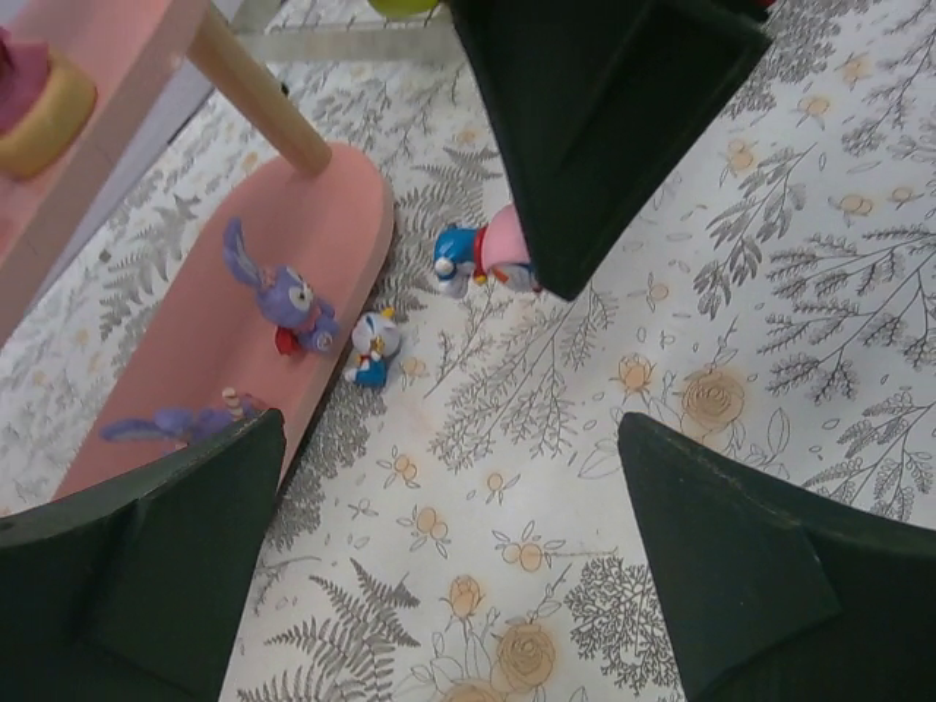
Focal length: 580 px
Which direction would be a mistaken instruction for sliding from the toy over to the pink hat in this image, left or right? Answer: right
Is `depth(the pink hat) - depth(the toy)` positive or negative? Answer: negative
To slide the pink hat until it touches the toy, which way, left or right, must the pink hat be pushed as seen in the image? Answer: right
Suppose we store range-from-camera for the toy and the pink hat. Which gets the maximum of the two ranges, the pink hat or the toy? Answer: the toy
